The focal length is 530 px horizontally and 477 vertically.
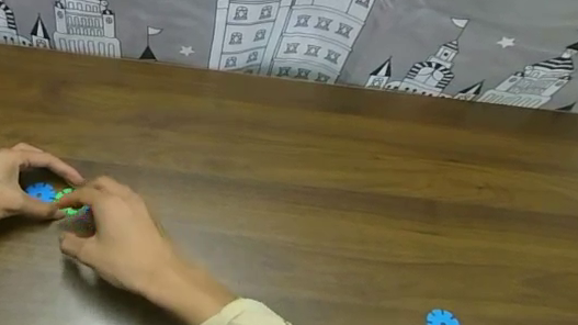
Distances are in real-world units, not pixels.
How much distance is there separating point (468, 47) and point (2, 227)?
1.855 feet

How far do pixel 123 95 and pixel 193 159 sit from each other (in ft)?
0.42

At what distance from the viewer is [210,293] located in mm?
412

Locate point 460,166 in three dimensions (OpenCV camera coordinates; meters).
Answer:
(0.202, 0.002, 0.689)

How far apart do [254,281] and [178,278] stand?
0.472 ft

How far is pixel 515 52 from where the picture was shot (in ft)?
2.14

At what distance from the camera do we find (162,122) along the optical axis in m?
0.62

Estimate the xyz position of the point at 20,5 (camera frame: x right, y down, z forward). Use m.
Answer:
(-0.327, -0.212, 0.587)

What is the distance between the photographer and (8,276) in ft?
1.56

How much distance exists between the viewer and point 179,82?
66.5 centimetres

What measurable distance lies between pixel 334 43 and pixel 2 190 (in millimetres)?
449

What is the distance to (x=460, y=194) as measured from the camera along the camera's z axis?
66.4cm

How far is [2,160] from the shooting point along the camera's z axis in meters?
0.46

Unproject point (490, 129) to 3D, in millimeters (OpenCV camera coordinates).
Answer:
(256, -51, 740)

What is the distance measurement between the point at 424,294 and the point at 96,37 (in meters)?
0.49

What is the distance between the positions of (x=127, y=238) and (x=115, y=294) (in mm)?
110

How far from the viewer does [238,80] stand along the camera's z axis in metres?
0.70

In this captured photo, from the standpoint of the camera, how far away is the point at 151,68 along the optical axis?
0.67 meters

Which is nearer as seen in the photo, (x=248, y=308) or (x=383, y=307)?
(x=248, y=308)
